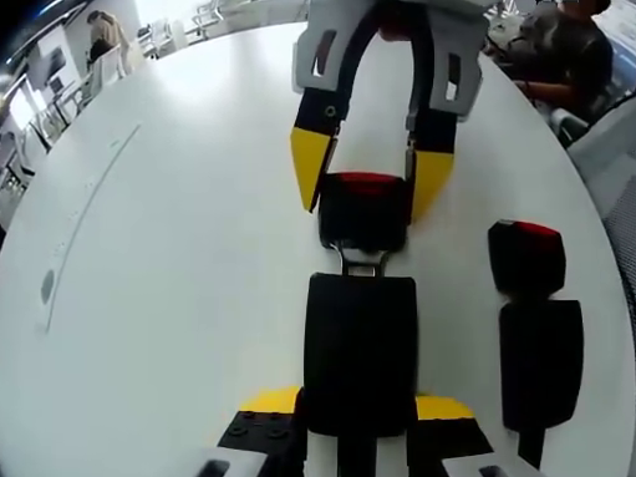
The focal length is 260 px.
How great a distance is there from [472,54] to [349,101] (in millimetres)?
72

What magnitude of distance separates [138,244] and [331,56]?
0.181 meters

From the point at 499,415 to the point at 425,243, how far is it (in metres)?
0.113

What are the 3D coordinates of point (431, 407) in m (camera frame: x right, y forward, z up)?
(0.041, 0.077, -0.064)

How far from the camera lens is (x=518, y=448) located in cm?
7.7

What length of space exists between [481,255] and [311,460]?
15.4 centimetres

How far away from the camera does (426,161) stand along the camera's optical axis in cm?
12.5

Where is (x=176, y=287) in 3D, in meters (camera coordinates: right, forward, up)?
(-0.092, 0.150, -0.028)

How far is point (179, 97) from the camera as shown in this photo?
11.56 inches

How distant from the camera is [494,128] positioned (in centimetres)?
21.4

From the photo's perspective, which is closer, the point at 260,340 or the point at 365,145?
the point at 260,340

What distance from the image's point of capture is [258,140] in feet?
0.698

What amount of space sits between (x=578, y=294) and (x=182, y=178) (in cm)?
32.9

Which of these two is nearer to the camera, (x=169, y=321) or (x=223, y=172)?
(x=169, y=321)

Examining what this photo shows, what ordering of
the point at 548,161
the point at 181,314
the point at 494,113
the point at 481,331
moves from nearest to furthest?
the point at 481,331 → the point at 181,314 → the point at 548,161 → the point at 494,113

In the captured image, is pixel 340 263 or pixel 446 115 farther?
pixel 340 263

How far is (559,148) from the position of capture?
0.204 metres

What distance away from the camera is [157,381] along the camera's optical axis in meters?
0.119

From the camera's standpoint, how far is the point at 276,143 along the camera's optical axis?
20.7 centimetres

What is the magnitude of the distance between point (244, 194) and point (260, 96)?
0.482ft

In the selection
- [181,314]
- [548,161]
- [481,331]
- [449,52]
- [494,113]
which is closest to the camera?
[449,52]

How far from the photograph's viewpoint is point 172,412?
0.110m

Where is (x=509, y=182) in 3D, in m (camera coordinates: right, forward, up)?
(0.157, 0.174, 0.052)
